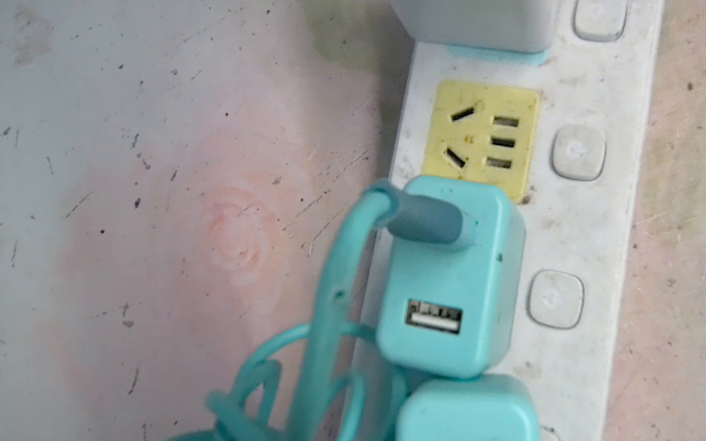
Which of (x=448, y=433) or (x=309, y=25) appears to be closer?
(x=448, y=433)

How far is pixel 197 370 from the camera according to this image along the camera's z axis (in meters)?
0.214

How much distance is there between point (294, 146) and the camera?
0.208m

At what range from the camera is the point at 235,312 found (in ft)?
0.691

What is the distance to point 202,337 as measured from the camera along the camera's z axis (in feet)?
0.705

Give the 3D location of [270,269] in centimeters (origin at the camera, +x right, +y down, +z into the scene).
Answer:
(-2.8, 1.7, 20.6)

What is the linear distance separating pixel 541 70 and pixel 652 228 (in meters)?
0.063

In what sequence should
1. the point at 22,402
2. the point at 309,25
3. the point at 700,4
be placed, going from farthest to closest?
the point at 22,402, the point at 309,25, the point at 700,4

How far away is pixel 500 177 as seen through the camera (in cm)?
13.9

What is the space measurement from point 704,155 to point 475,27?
0.088 metres

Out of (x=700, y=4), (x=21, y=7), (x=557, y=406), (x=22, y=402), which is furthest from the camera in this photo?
(x=21, y=7)

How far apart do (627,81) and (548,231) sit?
46mm

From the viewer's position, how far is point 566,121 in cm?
13.4

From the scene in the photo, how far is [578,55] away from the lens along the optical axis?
13.5cm

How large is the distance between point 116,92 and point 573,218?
20.3cm

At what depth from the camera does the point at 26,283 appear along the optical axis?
0.252 metres

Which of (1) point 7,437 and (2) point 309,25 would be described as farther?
(1) point 7,437

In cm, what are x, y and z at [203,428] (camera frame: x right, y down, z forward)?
(-5.1, 7.2, 21.0)

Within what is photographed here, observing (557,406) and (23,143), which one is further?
(23,143)

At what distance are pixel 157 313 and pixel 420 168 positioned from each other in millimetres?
130

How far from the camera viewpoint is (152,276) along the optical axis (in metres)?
0.228

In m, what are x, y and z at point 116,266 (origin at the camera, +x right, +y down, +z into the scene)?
(-0.092, 0.017, 0.235)

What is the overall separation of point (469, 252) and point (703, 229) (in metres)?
0.099
